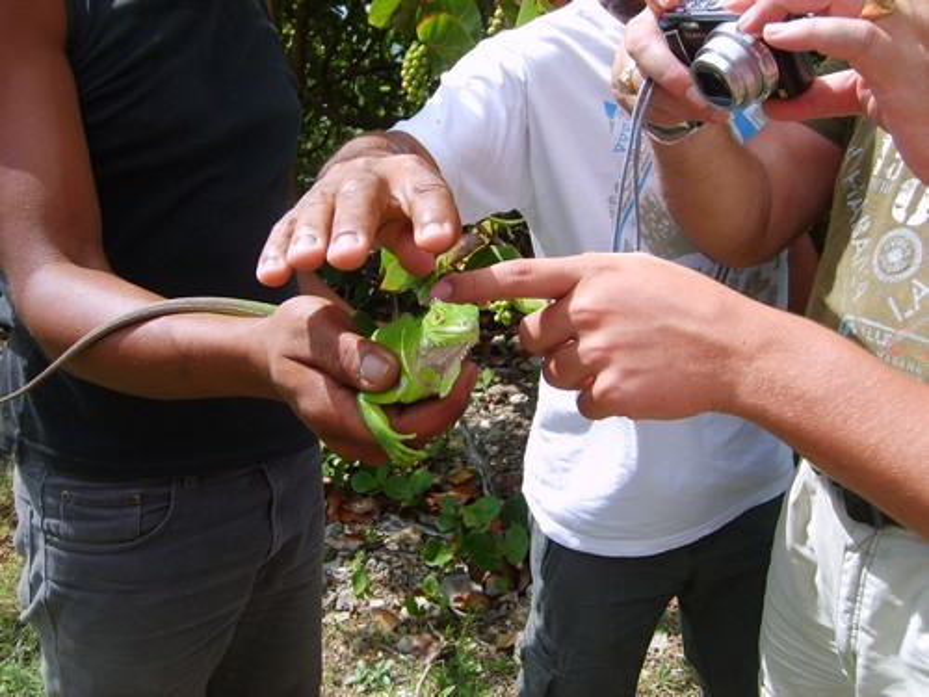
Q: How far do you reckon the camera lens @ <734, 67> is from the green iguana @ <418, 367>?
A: Approximately 25.5 cm.
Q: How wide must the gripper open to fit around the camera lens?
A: Approximately 4.8 cm.
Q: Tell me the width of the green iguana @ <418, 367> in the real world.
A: Approximately 5.5 cm.
